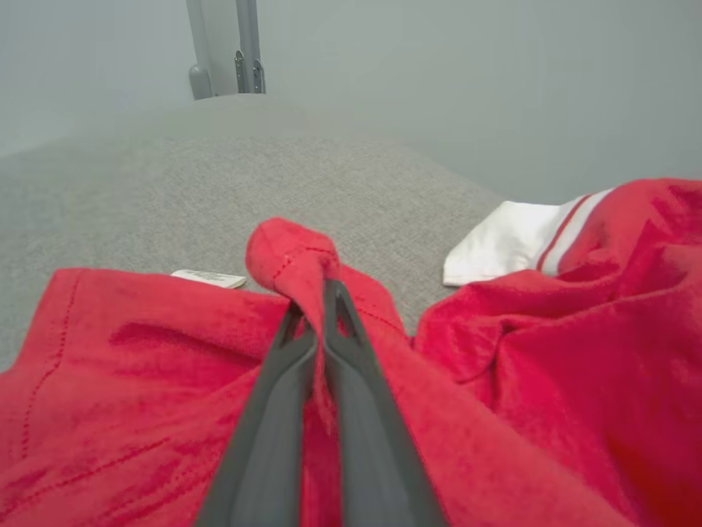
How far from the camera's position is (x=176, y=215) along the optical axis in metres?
0.24

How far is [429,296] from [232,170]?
0.18 meters

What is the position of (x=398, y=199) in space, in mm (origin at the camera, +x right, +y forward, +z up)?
(36, 290, 49)

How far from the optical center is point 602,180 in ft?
1.53

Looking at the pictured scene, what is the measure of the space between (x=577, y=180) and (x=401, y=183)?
0.30m

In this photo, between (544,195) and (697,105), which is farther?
(544,195)

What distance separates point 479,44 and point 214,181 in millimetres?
405

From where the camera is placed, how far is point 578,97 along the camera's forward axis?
1.457 ft

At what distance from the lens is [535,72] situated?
0.46 m

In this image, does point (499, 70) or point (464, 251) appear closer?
point (464, 251)

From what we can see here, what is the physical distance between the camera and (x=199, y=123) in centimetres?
35.4

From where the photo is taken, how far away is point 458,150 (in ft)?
1.88

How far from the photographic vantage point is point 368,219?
262 millimetres

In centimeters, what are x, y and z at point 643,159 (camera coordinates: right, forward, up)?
(31.7, 43.0, 11.3)

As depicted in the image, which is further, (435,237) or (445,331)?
(435,237)

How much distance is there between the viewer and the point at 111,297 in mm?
154

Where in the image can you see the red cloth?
[291, 256]

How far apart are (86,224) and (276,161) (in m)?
0.15
